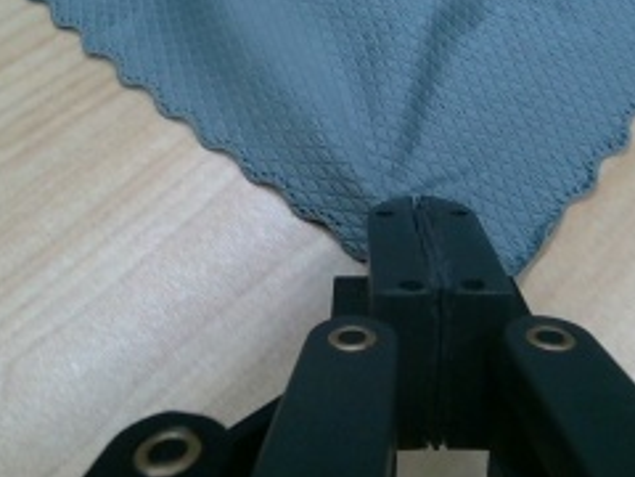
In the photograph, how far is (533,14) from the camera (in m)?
0.132

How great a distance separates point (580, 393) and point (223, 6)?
11.9cm

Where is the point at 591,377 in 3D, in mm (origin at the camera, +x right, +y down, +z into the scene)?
(30, 15, 62)

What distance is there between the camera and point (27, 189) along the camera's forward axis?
5.02 inches

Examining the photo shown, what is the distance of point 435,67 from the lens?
12.7cm

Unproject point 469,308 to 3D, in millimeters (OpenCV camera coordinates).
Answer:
(20, 9, 75)

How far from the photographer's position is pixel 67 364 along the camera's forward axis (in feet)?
0.367

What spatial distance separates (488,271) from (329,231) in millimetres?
44

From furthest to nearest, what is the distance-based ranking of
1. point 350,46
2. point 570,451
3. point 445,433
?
point 350,46 → point 445,433 → point 570,451

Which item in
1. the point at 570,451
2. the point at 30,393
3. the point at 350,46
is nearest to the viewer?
the point at 570,451

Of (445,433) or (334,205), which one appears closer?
(445,433)

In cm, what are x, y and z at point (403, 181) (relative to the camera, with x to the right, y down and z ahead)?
(1.6, -1.0, 10.1)

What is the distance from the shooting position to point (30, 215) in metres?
0.125

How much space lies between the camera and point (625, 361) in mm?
101

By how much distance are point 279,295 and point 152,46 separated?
7.0 centimetres

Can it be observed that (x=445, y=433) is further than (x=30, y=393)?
No

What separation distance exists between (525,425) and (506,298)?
0.055 feet

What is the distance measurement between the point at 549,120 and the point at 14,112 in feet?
0.398

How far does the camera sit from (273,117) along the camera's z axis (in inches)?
4.97

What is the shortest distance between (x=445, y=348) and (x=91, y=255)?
0.077 metres

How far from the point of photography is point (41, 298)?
11.8 cm

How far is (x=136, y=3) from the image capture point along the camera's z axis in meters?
0.144

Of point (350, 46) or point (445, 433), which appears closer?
point (445, 433)
